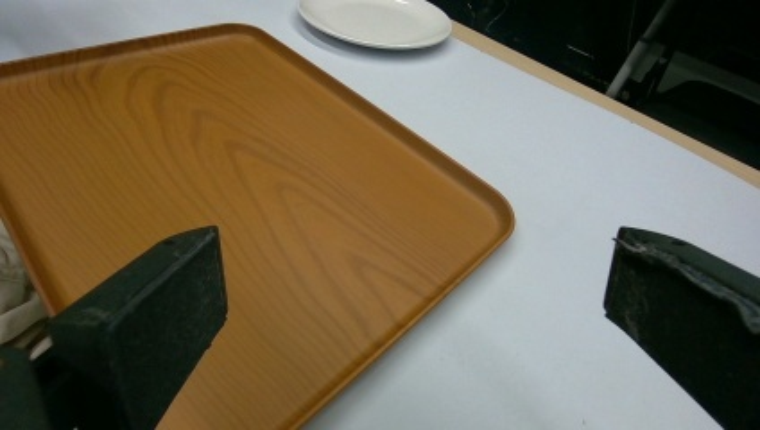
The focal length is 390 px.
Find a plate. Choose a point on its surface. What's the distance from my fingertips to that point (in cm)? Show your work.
Where the fingertips would meet: pixel (410, 237), depth ≈ 11.2 cm
Plate: pixel (389, 24), depth ≈ 51.1 cm
Ahead = object depth − fingertip depth = 51.1 − 11.2 = 39.9 cm
Right of the fingertips ≈ 0.5 cm
Down from the fingertips ≈ -25.7 cm
Total distance = √(ahead² + right² + down²) = √(39.9² + 0.5² + (-25.7)²) = 47.5 cm
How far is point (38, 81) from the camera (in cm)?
32.6
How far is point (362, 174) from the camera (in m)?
0.302
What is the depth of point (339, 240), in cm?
25.4
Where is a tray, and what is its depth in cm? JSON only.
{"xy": [178, 131], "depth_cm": 30.5}
